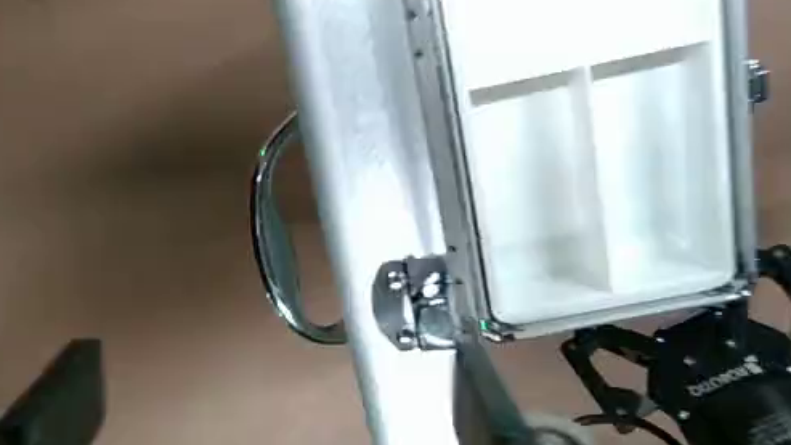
Q: From the tips of the fingers, how far forward along the approach axis is the curved metal handle? Reply in plain English.
A: Counting only the direction the gripper points, the curved metal handle is ahead of the jaw tips by 11.2 centimeters.
Q: Please say if the curved metal handle is on the left or right of the tool. Reply in plain English.
A: In the photo, the curved metal handle is found to the left of the gripper.
